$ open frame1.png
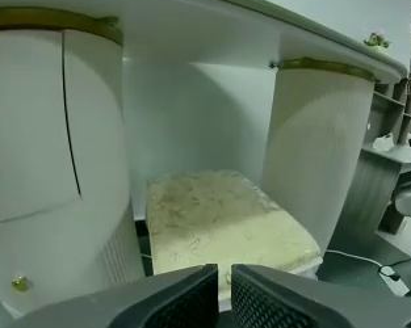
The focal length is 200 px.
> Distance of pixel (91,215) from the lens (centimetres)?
29.2 cm.
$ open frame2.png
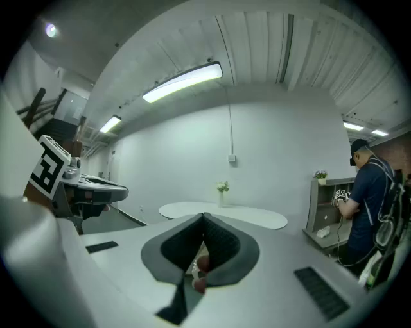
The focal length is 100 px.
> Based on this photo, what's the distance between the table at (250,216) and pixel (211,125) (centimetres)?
122.3 cm.
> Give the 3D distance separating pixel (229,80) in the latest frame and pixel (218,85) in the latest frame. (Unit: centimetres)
20.3 cm.
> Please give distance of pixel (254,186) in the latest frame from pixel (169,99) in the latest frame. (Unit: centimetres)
203.8 cm.
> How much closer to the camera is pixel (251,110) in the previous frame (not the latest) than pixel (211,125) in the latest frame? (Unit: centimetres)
51.3 cm.
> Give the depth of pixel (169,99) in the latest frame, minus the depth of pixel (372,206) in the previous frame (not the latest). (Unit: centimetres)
66.3 cm.
